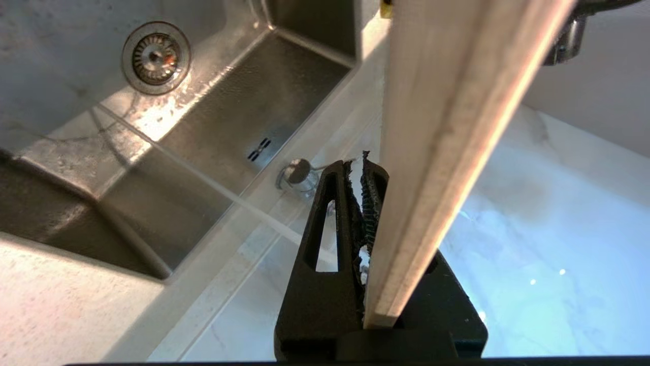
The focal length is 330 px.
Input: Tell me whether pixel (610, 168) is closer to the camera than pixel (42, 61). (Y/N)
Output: N.
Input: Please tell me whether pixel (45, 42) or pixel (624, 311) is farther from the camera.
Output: Pixel (624, 311).
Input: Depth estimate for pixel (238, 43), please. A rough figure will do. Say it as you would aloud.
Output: Sixty-three centimetres.
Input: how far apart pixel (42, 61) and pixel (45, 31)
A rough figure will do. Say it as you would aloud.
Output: Four centimetres.
